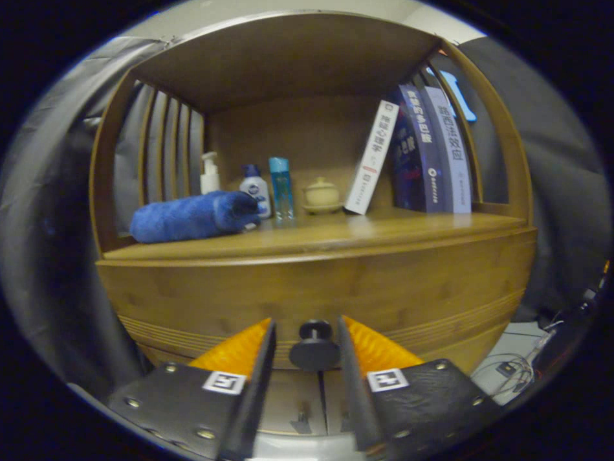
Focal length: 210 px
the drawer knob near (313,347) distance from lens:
11.5 centimetres
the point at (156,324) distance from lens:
16.4 centimetres
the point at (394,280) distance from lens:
14.8 centimetres
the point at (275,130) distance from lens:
48.3 centimetres
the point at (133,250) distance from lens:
20.1 centimetres
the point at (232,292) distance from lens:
15.5 centimetres
